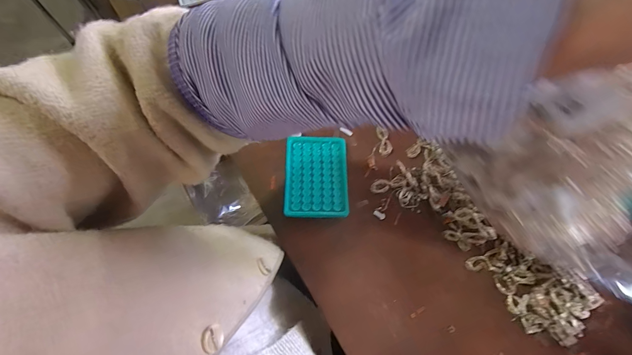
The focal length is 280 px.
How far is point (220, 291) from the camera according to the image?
266 mm

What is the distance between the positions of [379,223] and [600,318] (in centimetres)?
31.7

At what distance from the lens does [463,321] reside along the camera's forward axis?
0.377 m

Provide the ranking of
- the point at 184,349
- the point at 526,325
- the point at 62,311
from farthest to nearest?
the point at 526,325 → the point at 184,349 → the point at 62,311

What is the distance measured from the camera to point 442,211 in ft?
1.375

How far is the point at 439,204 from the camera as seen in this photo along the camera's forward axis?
423 mm

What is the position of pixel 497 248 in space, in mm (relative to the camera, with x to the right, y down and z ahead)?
(261, 102, 403)

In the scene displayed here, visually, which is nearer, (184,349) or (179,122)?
(179,122)

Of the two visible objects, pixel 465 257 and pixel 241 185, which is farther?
pixel 241 185

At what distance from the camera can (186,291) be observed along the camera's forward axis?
9.28 inches

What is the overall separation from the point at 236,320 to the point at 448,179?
361mm

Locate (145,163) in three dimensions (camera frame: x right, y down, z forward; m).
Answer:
(-0.118, -0.010, 0.194)

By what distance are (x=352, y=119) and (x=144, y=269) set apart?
188mm

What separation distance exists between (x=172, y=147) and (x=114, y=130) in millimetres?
40

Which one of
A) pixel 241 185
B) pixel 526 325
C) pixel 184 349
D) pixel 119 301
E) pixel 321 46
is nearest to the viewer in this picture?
pixel 321 46

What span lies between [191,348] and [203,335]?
0.042 ft

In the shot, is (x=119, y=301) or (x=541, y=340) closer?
(x=119, y=301)

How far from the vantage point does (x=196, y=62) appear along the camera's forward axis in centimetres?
17.4

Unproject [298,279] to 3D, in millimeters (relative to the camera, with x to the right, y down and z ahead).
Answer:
(-31, 176, 484)

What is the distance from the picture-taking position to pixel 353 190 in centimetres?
45.0

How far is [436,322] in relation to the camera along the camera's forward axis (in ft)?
1.236

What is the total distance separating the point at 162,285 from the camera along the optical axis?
0.219 metres

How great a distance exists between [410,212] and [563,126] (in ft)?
0.996
